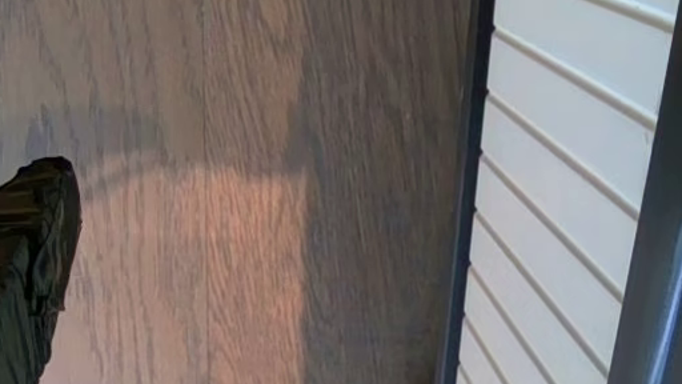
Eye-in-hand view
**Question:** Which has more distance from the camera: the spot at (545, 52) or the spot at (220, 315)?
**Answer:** Comparing how far the spot at (220, 315) and the spot at (545, 52) are from the camera, the farther is the spot at (220, 315).

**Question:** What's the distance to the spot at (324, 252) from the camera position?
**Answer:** The z-distance from the camera to the spot at (324, 252) is 43.5 cm.

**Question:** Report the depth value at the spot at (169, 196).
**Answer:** Looking through the camera, the spot at (169, 196) is about 40.9 cm away.

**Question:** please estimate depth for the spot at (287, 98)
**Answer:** Measured from the camera, the spot at (287, 98) is 40.3 cm away.

